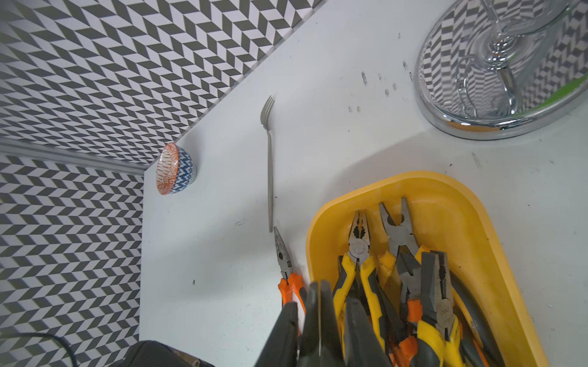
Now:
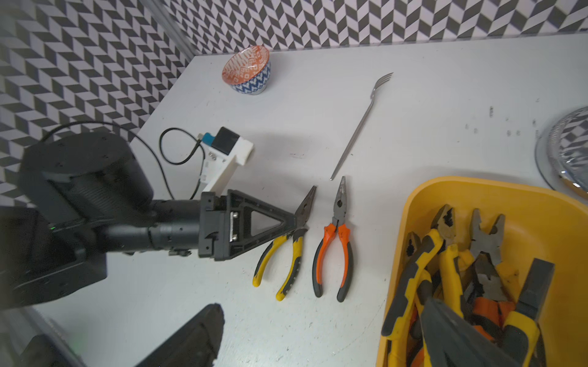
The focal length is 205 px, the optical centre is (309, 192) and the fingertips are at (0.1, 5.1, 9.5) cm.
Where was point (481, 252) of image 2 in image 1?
[399, 247]
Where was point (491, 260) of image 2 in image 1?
[410, 250]
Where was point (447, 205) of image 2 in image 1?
[356, 213]
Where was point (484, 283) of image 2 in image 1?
[407, 282]
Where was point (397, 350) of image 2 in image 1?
out of view
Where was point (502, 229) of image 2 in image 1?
[408, 213]
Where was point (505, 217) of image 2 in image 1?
[408, 198]
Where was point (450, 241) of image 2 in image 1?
[363, 256]
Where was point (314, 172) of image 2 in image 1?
[257, 231]
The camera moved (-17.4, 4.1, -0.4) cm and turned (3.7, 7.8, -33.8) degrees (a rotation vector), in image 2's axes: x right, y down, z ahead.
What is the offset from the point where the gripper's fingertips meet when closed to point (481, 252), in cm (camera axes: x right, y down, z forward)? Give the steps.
In image 1: (399, 247)
Lens distortion: small
Without the rotation = (399, 247) rotated by (-3.7, -7.8, 33.8) degrees = (323, 291)
Parallax in x = 323 - 481 = -158 px
Pixels from centre = 323 - 309 = 14 px
Depth = (focal length * move right - pixels from centre * move ahead) / parallax = (205 * (-17.4) - 14 * (-0.4)) / (-158) = (-3567 - (-5.6)) / (-158) = -3561.4 / (-158) = 22.5 cm
Right of the camera: about 18.8 cm
Down from the camera: about 6.2 cm
From the fingertips = (right, down, depth) - fingertips = (18.8, 6.2, 22.5) - (0.1, 5.1, 9.5) = (18.7, 1.1, 13.0) cm
Would closing now pinch that exact spot? no
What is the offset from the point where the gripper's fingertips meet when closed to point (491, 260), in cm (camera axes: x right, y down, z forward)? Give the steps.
In image 1: (410, 250)
Lens distortion: small
Without the rotation = (410, 250) rotated by (-3.7, -7.8, 33.8) degrees = (330, 299)
Parallax in x = 330 - 491 = -161 px
Pixels from centre = 330 - 309 = 21 px
Depth = (focal length * move right - pixels from centre * move ahead) / parallax = (205 * (-17.4) - 21 * (-0.4)) / (-161) = (-3567 - (-8.4)) / (-161) = -3558.6 / (-161) = 22.1 cm
Right of the camera: about 19.6 cm
Down from the camera: about 6.8 cm
From the fingertips = (right, down, depth) - fingertips = (19.6, 6.8, 22.1) - (0.1, 5.1, 9.5) = (19.5, 1.7, 12.6) cm
Would closing now pinch that exact spot? no
